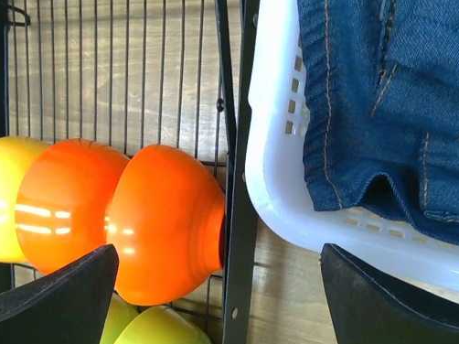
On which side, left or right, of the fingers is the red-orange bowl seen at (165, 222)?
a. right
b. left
b. left
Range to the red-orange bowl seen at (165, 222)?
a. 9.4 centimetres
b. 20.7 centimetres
b. 20.7 centimetres
